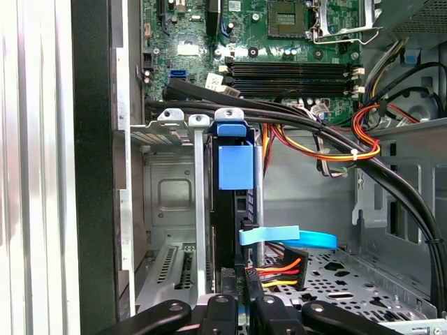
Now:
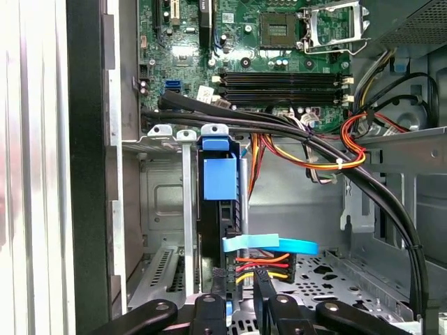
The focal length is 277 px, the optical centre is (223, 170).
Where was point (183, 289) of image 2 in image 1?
[192, 287]
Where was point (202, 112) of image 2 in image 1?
[210, 100]
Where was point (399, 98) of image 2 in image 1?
[410, 90]
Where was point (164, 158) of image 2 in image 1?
[168, 151]
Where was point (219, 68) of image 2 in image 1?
[226, 57]
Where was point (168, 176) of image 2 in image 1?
[173, 170]
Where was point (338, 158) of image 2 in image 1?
[352, 149]
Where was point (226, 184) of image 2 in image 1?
[242, 173]
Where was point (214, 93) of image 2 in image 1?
[222, 82]
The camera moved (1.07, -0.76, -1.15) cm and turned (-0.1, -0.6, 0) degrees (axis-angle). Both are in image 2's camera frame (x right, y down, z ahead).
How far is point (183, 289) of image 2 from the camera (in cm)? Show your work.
Match in image 1: (192, 287)
Lens distortion: small
With the camera's turn undone = (192, 287) rotated by (0.1, 0.6, 0) degrees = (195, 286)
Parallax in x = 195 − 183 = 12 px
Pixels from centre = 195 − 223 = -28 px
Depth = (focal length × move right − pixels from centre × move ahead) / parallax = (277 × 1.07 − (-28) × (-1.15)) / 12 = (296.39 − 32.2) / 12 = 264.19 / 12 = 22.0 cm
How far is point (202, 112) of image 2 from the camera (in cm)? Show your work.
Match in image 1: (210, 100)
Lens distortion: small
With the camera's turn undone = (210, 100) rotated by (0.1, 0.6, 0) degrees = (213, 100)
Parallax in y = 100 − 112 = -12 px
Pixels from centre = 100 − 170 = -70 px
Depth = (focal length × move down − pixels from centre × move ahead) / parallax = (277 × (-0.76) − (-70) × (-1.15)) / (-12) = (-210.52 − 80.5) / (-12) = -291.02 / (-12) = 24.3 cm
